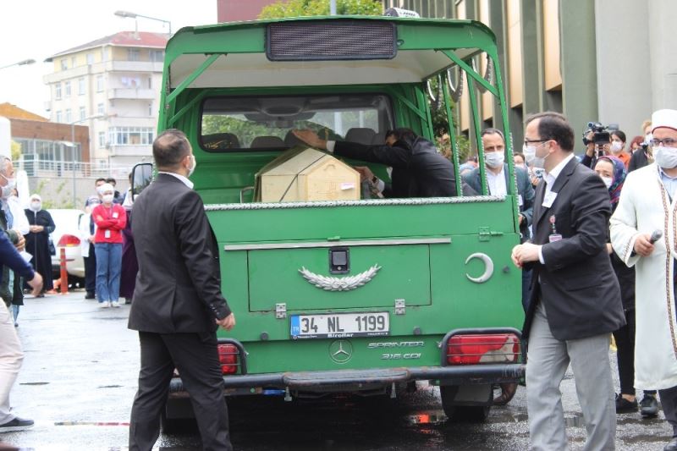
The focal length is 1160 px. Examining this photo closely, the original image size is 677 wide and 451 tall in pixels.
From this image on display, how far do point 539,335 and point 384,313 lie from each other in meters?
1.32

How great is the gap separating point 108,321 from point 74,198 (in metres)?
62.5

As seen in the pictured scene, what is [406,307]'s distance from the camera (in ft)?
23.6

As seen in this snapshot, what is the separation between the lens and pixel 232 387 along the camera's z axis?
22.8ft

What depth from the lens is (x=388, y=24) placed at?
739cm

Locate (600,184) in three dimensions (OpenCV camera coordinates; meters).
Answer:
(1.35, -0.21, 5.98)

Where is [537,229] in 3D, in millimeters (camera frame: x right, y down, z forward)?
(1060, 23, 6184)

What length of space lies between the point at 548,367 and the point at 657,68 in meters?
13.4

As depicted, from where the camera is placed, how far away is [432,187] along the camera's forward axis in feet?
28.7

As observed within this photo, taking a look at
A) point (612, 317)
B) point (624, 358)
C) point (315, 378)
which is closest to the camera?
point (612, 317)

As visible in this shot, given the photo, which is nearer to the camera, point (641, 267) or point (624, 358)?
point (641, 267)

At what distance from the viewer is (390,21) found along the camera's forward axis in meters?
7.35

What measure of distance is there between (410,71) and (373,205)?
8.84 feet

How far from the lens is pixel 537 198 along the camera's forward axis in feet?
20.5

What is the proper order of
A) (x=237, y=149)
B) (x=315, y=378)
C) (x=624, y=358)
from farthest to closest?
(x=237, y=149) > (x=624, y=358) > (x=315, y=378)

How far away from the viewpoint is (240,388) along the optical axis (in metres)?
7.00

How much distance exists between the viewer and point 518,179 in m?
9.98

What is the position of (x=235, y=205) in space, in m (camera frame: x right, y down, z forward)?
(-0.63, -0.12, 7.14)

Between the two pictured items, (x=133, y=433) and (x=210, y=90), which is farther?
(x=210, y=90)

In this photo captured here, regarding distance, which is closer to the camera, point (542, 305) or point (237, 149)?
point (542, 305)

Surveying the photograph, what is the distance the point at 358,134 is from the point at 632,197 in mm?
3412

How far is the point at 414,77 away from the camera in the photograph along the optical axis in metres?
9.68

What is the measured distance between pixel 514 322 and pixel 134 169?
3880mm
